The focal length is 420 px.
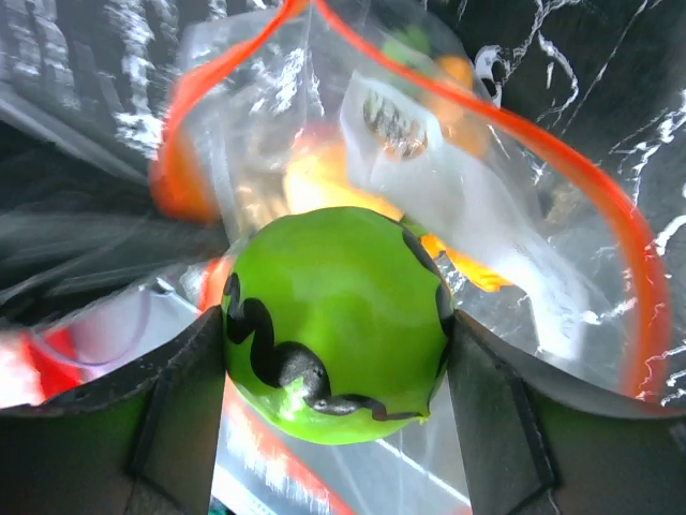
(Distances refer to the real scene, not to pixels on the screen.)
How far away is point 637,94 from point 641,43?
24 mm

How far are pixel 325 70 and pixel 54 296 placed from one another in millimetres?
219

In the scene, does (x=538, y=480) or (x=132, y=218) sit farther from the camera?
(x=132, y=218)

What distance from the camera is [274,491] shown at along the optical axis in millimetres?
631

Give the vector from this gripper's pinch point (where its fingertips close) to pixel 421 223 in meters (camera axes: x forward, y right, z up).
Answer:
(0.091, 0.044, 0.041)

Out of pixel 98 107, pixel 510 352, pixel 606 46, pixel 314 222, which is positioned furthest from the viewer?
pixel 98 107

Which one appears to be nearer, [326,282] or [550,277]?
[326,282]

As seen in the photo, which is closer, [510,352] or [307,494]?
[510,352]

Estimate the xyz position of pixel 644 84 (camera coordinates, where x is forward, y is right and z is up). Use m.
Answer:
(0.208, 0.149, 0.089)

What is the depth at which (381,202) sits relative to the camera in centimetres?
24.2

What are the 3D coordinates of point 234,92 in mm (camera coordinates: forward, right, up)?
(329, -89, 133)

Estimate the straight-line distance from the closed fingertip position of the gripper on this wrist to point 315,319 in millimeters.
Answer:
33

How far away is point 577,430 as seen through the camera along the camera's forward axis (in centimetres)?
6.2

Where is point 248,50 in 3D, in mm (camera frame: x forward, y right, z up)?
(311, -74, 158)

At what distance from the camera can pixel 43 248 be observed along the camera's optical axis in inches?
4.81

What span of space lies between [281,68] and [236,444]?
0.540 m

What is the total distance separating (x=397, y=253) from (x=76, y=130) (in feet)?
1.656

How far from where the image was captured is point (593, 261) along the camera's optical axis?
259 millimetres

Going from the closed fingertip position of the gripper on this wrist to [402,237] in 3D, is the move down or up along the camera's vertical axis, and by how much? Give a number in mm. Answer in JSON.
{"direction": "up", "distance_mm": 27}

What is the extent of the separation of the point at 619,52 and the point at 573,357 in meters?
0.194

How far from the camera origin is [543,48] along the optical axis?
0.732 ft

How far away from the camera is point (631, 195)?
0.233 m

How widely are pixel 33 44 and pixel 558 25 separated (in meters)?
0.515

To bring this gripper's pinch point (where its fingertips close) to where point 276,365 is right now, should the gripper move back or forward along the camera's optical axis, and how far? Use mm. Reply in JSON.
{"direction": "back", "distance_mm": 31}

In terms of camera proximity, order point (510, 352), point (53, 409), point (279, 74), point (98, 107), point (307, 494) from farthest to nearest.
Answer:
1. point (307, 494)
2. point (98, 107)
3. point (279, 74)
4. point (510, 352)
5. point (53, 409)

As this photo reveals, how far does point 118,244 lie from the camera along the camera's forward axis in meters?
0.128

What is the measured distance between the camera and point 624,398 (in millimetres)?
73
